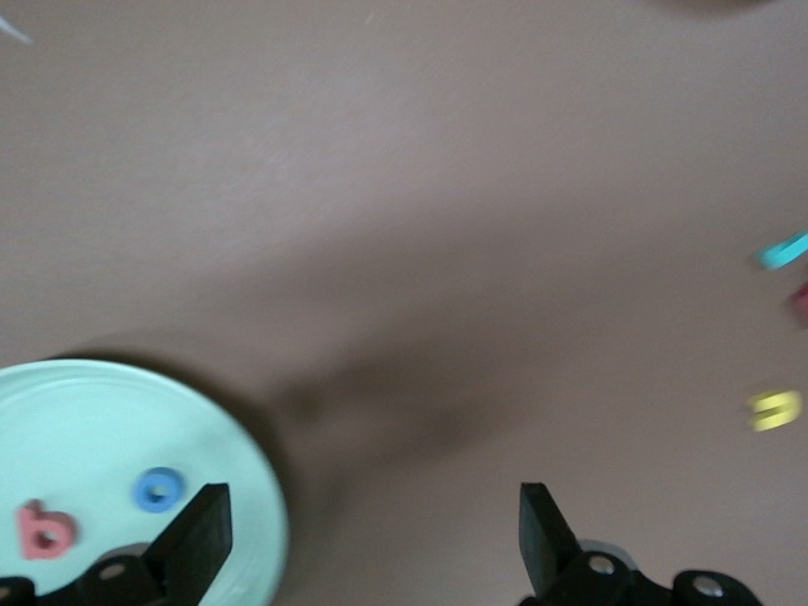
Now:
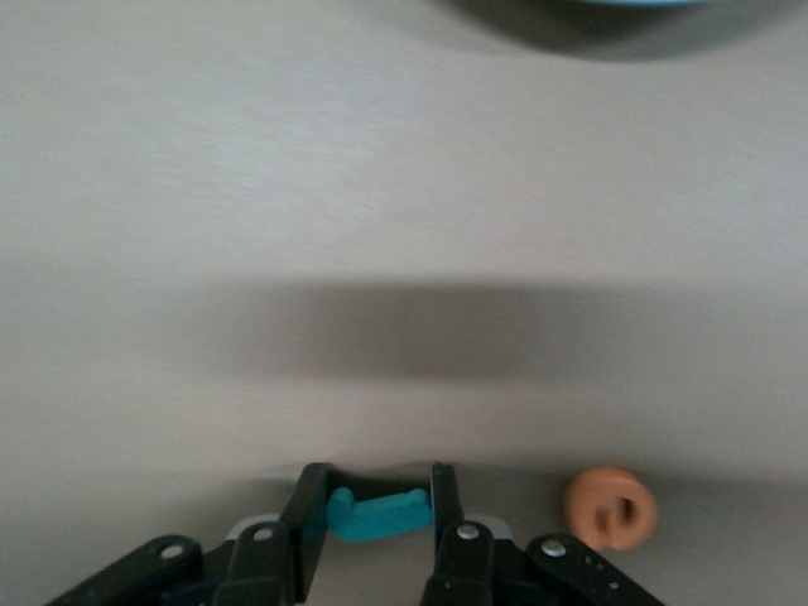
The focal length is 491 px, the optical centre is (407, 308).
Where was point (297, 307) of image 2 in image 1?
[698, 172]
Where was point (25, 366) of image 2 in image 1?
[583, 256]
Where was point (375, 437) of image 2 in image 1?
[748, 222]
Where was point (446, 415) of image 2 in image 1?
[777, 197]
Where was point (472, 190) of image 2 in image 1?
[764, 78]
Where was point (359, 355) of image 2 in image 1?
[731, 183]
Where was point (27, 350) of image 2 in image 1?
[582, 247]
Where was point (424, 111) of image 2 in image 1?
[733, 48]
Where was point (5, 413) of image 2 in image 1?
[579, 284]
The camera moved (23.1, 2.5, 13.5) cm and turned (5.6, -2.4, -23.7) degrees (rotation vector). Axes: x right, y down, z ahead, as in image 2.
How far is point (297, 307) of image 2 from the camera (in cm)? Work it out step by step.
In image 1: (698, 172)
Lens distortion: small
Without the rotation = (698, 172) rotated by (-5.6, 2.4, 23.7) degrees = (744, 352)
Parallax in x = 744 - 297 = 447 px
Pixels from centre = 744 - 407 = 337 px
Depth = (focal length * move right - pixels from centre * move ahead) / parallax = (491 * 23.1 - 337 * 13.5) / 447 = (11342.1 - 4549.5) / 447 = 6792.6 / 447 = 15.2 cm
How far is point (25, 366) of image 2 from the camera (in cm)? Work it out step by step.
In image 1: (583, 256)
Lens distortion: small
Without the rotation = (583, 256) rotated by (-5.6, 2.4, 23.7) degrees = (603, 383)
Parallax in x = 603 - 25 = 578 px
Pixels from centre = 603 - 407 = 196 px
Depth = (focal length * move right - pixels from centre * move ahead) / parallax = (491 * 23.1 - 196 * 13.5) / 578 = (11342.1 - 2646) / 578 = 8696.1 / 578 = 15.0 cm
